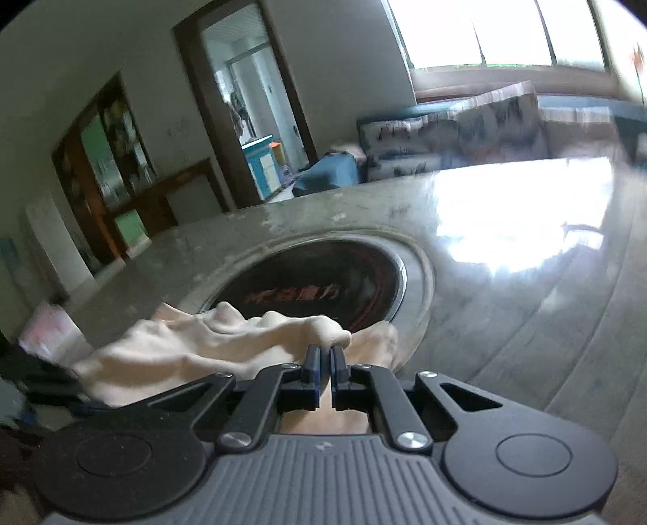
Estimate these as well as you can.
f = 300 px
Q1. which one closer to camera, the doorway or the spot at (207, 56)? It may not be in the frame, in which case answer 'N/A'.
A1. the spot at (207, 56)

Q2. For this image, determine the depth of the table located at (526, 307). In centimetres, please. It may not be in the frame, in which case answer 'N/A'.
A2. 21 cm

Q3. how much behind the spot at (164, 188) is the wooden cabinet located at (101, 162)
In centimetres, please. It may not be in the frame, in which case answer 'N/A'.
A3. 152 cm

Q4. Please determine whether the spot at (279, 159) is closer to the camera than the spot at (385, 219). Answer yes or no.
A4. no

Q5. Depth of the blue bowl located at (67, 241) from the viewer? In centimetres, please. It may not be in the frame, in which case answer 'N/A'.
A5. N/A

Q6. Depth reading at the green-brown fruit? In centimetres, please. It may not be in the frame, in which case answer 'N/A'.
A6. N/A

